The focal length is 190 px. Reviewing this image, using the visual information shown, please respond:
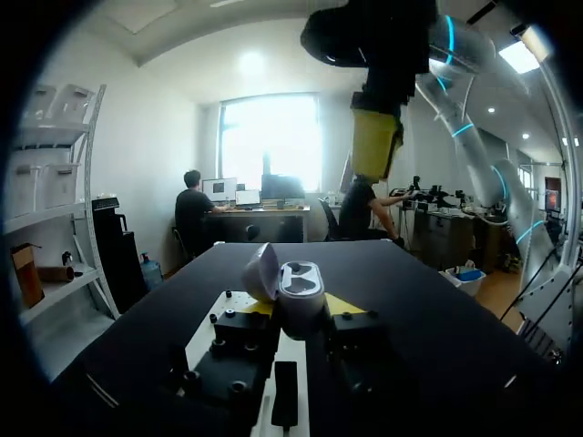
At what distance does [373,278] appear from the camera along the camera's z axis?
1.312ft

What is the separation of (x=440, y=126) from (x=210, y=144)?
3.97 meters

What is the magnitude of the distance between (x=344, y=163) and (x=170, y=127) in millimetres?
2571

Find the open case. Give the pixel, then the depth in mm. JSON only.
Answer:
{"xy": [299, 284], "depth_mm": 107}

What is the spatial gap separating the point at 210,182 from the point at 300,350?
280.7cm

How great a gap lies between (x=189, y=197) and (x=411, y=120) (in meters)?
3.37

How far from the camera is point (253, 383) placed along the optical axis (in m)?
0.05

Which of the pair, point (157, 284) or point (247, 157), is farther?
point (247, 157)

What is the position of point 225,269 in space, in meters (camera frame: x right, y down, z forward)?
(-0.194, 0.123, 0.462)

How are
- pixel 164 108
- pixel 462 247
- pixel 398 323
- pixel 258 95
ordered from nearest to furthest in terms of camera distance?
pixel 398 323, pixel 462 247, pixel 164 108, pixel 258 95

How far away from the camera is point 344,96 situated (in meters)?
2.51

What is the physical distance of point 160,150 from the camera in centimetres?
180.1

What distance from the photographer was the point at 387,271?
42.4 centimetres

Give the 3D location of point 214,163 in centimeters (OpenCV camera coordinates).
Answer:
(-139.9, -97.1, 281.3)

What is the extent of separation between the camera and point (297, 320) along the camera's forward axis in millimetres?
97

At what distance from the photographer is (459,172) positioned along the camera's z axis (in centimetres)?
247.1

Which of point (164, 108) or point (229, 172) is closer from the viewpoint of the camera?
point (164, 108)

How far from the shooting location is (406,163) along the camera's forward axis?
259.0 cm
